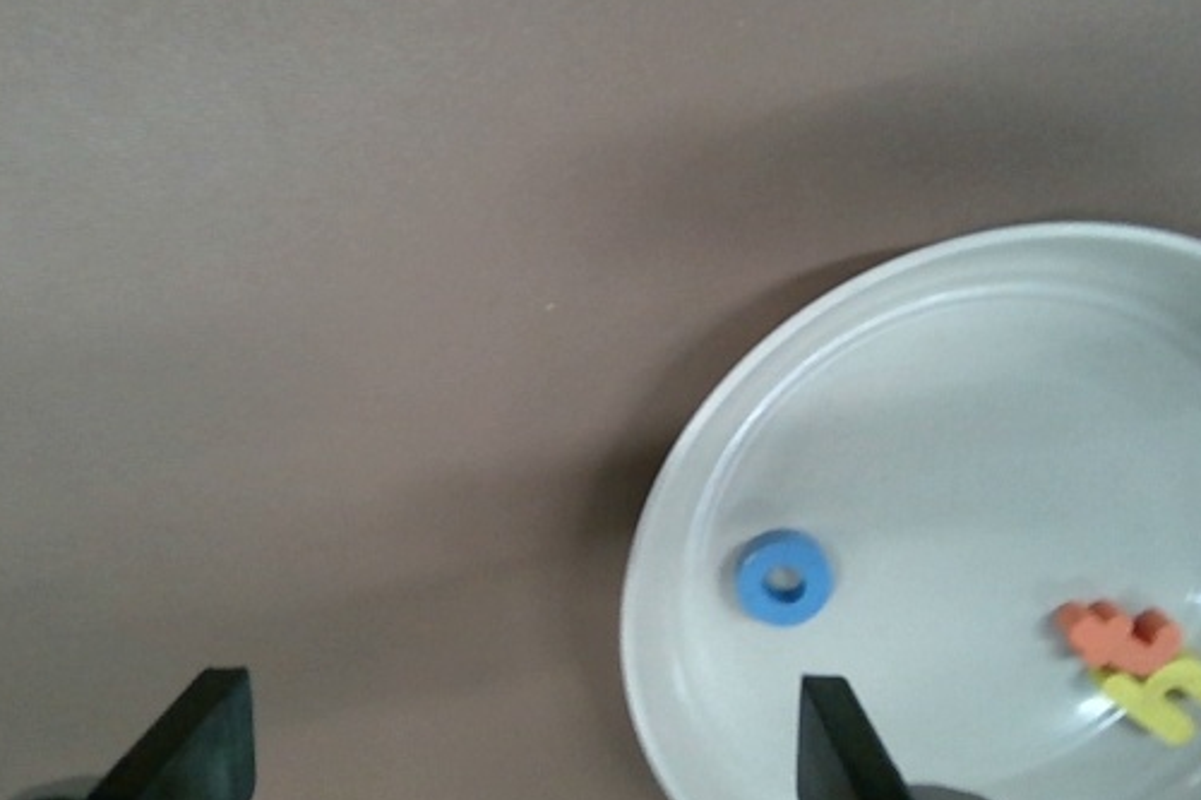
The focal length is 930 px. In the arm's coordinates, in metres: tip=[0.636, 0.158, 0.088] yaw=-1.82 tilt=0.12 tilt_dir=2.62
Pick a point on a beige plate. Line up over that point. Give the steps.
Beige plate: at (974, 380)
Spot straight below the gripper: (561, 504)
Gap right in the picture ≈ 0.104 m
Gap up in the picture ≈ 0.036 m
Picture right, in the arm's axes = (cos(yaw), sin(yaw)) = (cos(-1.82), sin(-1.82)) = (-0.247, -0.969)
Picture up, in the arm's axes = (-sin(yaw), cos(yaw)) = (0.969, -0.247)
Move = gap right · picture right + gap up · picture up = 0.104 · (-0.247, -0.969) + 0.036 · (0.969, -0.247) = (0.009, -0.110) m
New position = tip + move = (0.636, 0.158) + (0.009, -0.110) = (0.645, 0.048) m
Distance to move = √(0.009² + (-0.110)²) = 0.110 m
Lined up before moving (within 0.02 m)? 0.110 ≥ 0.02, so no
